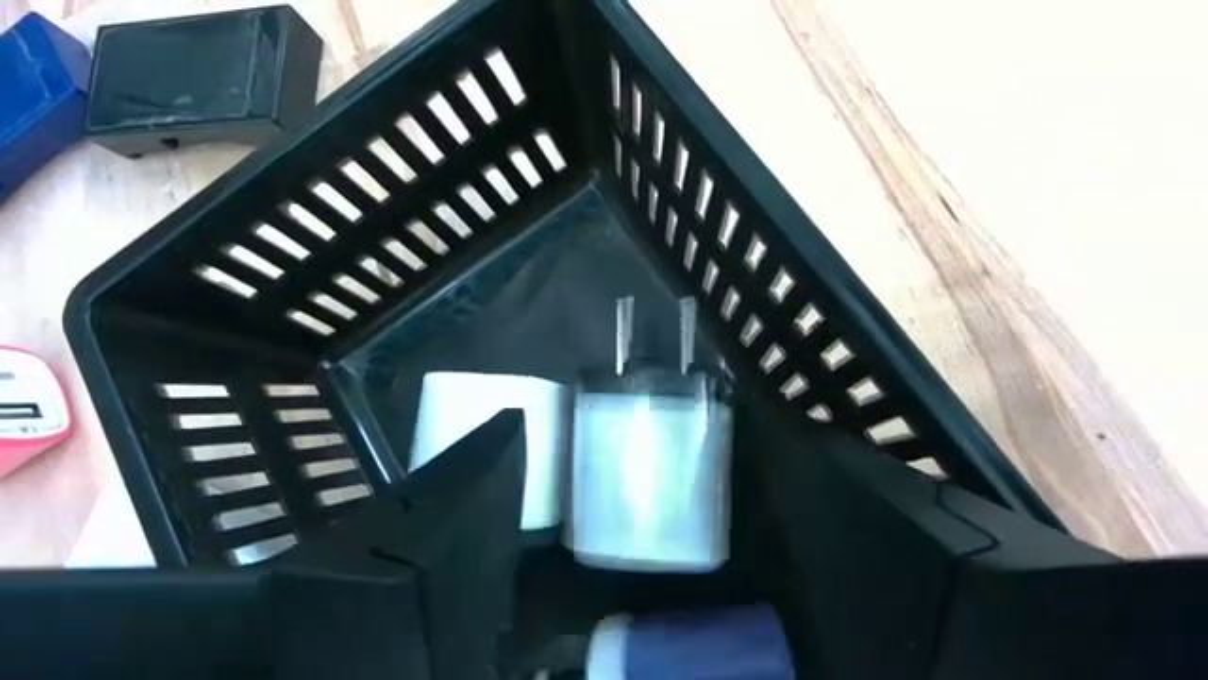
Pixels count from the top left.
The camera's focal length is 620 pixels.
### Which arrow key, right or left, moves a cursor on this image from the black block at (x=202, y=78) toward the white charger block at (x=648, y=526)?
right

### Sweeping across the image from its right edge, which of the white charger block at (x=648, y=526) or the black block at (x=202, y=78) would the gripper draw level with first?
the white charger block

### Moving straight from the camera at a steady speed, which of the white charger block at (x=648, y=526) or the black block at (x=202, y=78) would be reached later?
the black block

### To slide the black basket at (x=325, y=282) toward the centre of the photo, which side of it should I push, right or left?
left

